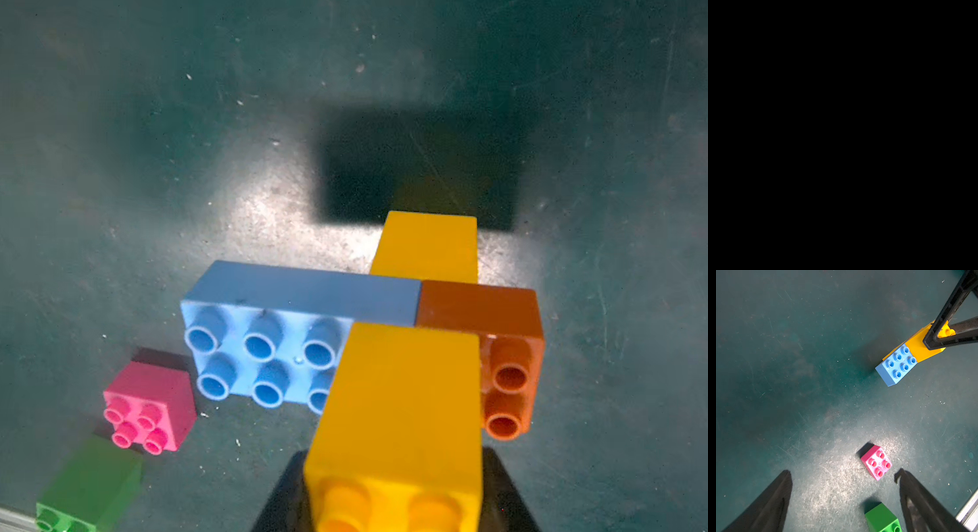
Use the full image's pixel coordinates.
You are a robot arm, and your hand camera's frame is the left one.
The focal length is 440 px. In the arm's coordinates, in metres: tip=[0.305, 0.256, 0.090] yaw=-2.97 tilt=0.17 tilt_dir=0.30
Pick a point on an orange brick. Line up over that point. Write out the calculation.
Orange brick: at (493, 318)
Spot straight below the gripper: (381, 480)
Error right in the picture: about 0.022 m
Error up in the picture: about 0.024 m
Picture right, in the arm's axes = (cos(yaw), sin(yaw)) = (cos(-2.97), sin(-2.97)) = (-0.985, -0.171)
Picture up, in the arm's axes = (-sin(yaw), cos(yaw)) = (0.171, -0.985)
Move = error right * picture right + error up * picture up = 0.022 * (-0.985, -0.171) + 0.024 * (0.171, -0.985) = (-0.018, -0.027) m
Target = tip + move = (0.305, 0.256) + (-0.018, -0.027) = (0.287, 0.229) m
Length of the move = sqrt((-0.018)^2 + (-0.027)^2) = 0.032 m
Lined up before moving (within 0.02 m)? 0.032 >= 0.02, so no
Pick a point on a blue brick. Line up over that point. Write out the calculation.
Blue brick: at (267, 332)
Spot straight below the gripper: (381, 480)
Error right in the picture: about -0.030 m
Error up in the picture: about 0.018 m
Picture right, in the arm's axes = (cos(yaw), sin(yaw)) = (cos(-2.97), sin(-2.97)) = (-0.985, -0.171)
Picture up, in the arm's axes = (-sin(yaw), cos(yaw)) = (0.171, -0.985)
Move = error right * picture right + error up * picture up = -0.030 * (-0.985, -0.171) + 0.018 * (0.171, -0.985) = (0.033, -0.013) m
Target = tip + move = (0.305, 0.256) + (0.033, -0.013) = (0.338, 0.243) m
Length of the move = sqrt(0.033^2 + (-0.013)^2) = 0.035 m
Lined up before moving (within 0.02 m)? 0.035 >= 0.02, so no
